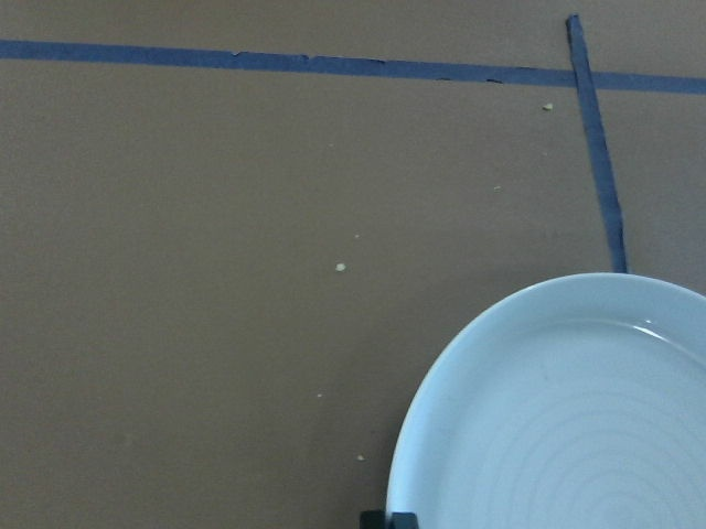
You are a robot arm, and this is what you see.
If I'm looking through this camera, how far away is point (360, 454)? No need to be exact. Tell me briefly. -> 193 mm.
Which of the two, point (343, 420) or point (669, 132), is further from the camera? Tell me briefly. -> Point (669, 132) is further away.
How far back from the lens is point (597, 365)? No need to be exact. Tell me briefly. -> Point (597, 365) sits about 208 mm away.
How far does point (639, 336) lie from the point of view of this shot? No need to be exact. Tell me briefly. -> Around 213 mm.
